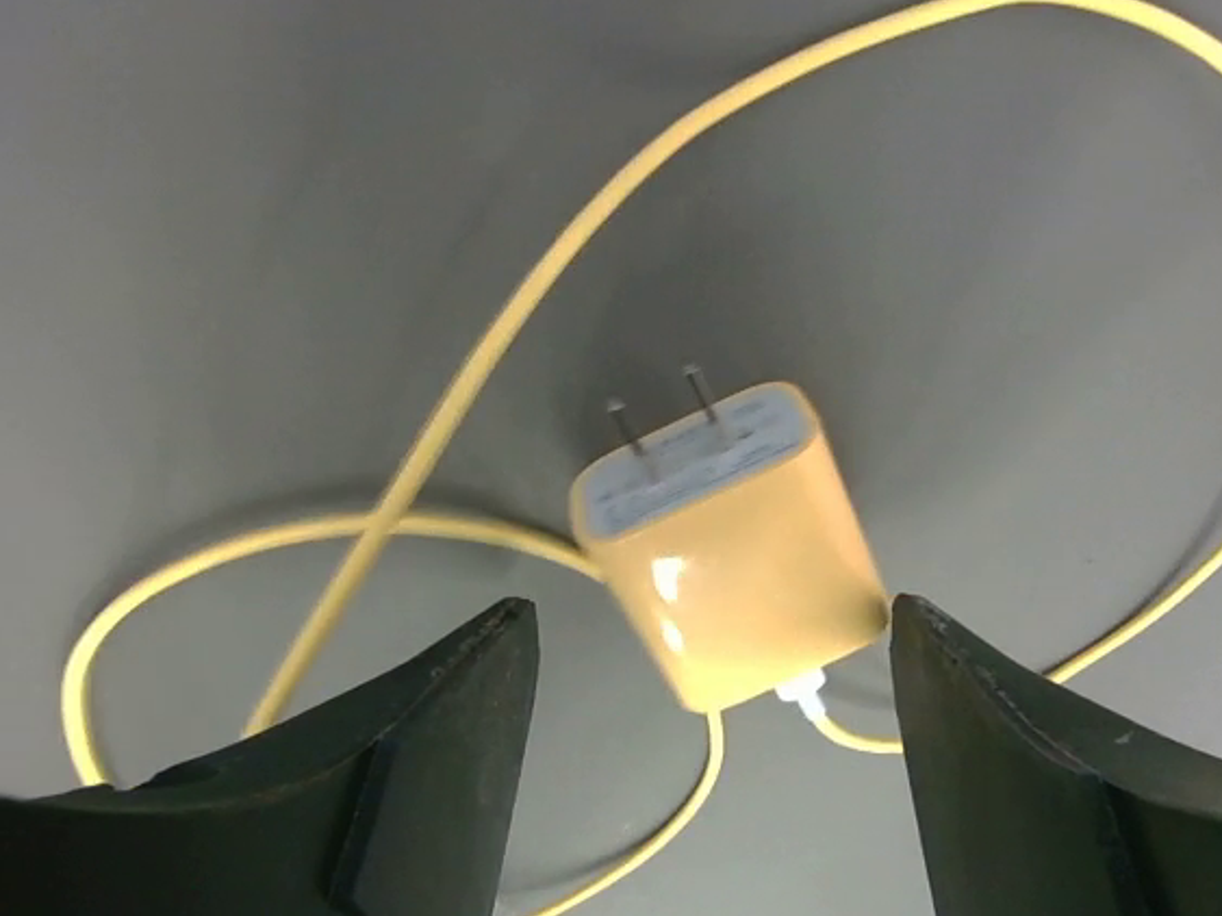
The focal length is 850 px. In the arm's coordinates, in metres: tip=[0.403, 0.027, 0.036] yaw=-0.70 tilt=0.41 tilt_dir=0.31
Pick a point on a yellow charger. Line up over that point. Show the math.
Yellow charger: pixel (728, 563)
Spot straight below the gripper: (711, 618)
Error right in the picture ≈ 0.000 m
Error up in the picture ≈ 0.017 m
Picture right, in the arm's axes = (cos(yaw), sin(yaw)) = (cos(-0.70), sin(-0.70)) = (0.765, -0.644)
Picture up, in the arm's axes = (-sin(yaw), cos(yaw)) = (0.644, 0.765)
Move = error right · picture right + error up · picture up = 0.000 · (0.765, -0.644) + 0.017 · (0.644, 0.765) = (0.011, 0.013) m
New position = tip + move = (0.403, 0.027) + (0.011, 0.013) = (0.414, 0.040) m
Distance to move = √(0.011² + 0.013²) = 0.017 m
Already lined up (within 0.02 m)? 0.017 < 0.02, so yes
